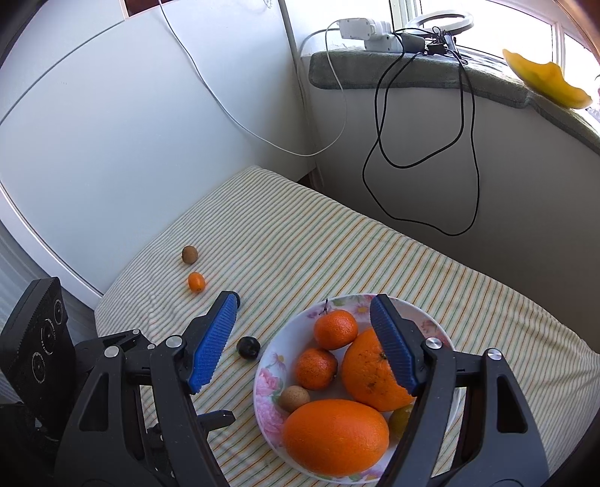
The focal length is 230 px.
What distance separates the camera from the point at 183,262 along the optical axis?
327mm

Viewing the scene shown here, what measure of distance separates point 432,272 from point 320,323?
15.0 cm

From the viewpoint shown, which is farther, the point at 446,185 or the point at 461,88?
the point at 446,185

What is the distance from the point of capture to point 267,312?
0.816ft

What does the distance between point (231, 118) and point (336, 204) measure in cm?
26.7

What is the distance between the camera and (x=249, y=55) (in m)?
0.341

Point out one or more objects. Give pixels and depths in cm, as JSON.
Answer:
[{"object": "dark plum", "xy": [248, 347], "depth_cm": 20.7}, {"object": "flowered plate", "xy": [263, 378], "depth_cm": 17.2}, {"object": "grey sill", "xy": [375, 71], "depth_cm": 31.0}, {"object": "small brown fruit", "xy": [294, 398], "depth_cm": 14.9}, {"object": "kumquat", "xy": [196, 282], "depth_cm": 27.4}]

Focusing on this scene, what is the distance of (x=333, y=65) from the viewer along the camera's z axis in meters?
0.360

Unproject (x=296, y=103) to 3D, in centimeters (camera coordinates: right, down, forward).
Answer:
(-1.1, -31.5, 48.5)

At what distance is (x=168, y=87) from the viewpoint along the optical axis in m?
0.276

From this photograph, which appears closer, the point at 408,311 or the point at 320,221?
the point at 408,311

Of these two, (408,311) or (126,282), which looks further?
(126,282)

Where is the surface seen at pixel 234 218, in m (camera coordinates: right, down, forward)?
(-0.110, -0.029, 0.366)

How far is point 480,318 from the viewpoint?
18.1 cm

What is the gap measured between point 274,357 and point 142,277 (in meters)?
0.286

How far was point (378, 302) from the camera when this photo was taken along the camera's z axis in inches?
4.00

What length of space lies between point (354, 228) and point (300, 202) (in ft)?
0.334

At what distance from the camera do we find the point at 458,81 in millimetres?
220
